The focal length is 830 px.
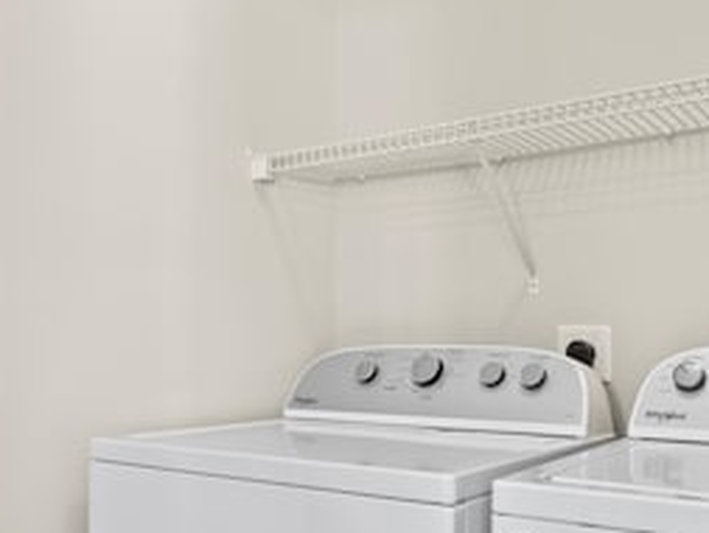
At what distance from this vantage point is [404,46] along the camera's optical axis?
210 centimetres

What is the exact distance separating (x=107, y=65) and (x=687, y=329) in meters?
1.24

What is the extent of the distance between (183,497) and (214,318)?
0.62 meters

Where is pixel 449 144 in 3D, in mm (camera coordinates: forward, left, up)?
(1805, -206, 255)

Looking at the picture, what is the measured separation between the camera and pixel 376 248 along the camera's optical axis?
2.10m

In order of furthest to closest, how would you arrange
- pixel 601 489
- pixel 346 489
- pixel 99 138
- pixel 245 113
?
pixel 245 113
pixel 99 138
pixel 346 489
pixel 601 489

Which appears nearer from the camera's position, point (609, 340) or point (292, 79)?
point (609, 340)

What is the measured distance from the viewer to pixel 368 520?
3.38ft

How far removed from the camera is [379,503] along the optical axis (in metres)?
1.02

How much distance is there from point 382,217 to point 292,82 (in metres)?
0.39

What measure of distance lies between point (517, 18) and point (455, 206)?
438 millimetres

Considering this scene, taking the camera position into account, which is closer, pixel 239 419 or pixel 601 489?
pixel 601 489

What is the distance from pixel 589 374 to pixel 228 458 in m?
0.67

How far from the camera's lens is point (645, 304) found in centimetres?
167

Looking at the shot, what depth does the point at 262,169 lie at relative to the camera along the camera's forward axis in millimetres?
1934

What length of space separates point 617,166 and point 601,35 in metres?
0.29

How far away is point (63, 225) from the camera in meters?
1.55

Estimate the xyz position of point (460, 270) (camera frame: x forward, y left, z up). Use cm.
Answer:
(195, -25, -2)

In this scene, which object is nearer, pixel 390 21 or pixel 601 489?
pixel 601 489

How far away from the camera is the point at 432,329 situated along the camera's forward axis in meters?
1.97

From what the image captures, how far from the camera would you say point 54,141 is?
155 centimetres

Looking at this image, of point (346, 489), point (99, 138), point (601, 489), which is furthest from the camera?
point (99, 138)

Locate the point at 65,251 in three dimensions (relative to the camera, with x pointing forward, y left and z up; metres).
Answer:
(1.55, 0.52, 0.02)
